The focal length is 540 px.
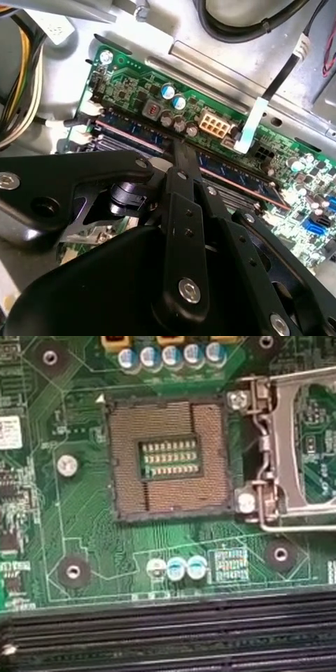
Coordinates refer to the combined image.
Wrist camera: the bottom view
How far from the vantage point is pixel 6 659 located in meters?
0.195

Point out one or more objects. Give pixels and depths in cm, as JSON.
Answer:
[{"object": "empty CPU socket", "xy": [172, 458], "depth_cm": 19.5}]

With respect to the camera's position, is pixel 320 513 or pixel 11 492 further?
pixel 11 492

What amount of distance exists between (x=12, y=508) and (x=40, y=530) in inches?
0.49

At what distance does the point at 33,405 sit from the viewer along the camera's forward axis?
199 mm

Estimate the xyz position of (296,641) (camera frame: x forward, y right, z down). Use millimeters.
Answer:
(191, 47, 50)

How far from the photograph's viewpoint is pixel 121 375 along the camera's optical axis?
196 mm

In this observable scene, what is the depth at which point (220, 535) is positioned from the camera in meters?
0.195

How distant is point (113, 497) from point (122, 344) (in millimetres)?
51

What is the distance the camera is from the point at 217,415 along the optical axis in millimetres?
191

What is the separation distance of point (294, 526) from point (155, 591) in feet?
0.182

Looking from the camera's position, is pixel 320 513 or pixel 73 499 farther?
pixel 73 499

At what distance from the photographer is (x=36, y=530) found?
0.200 m

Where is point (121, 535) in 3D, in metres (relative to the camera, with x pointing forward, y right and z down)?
(0.197, -0.016, 0.012)

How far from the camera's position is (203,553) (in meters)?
0.195

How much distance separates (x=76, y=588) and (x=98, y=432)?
2.23 inches

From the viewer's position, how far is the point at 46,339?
0.197 m
